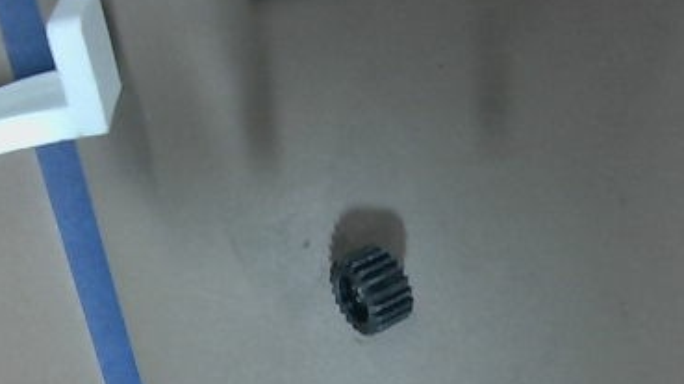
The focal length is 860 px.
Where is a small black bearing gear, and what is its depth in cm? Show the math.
Location: (373, 294)
Endpoints: (352, 252), (389, 325)
Span in the image = √((389 − 352)² + (325 − 252)²) = 82 px
True span ≈ 2.1 cm
Depth = focal length × true span / span in the image = 860 × 2.1 / 82 = 22.0 cm
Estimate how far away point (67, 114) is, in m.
0.180
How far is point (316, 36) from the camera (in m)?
0.202
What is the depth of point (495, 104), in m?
0.212
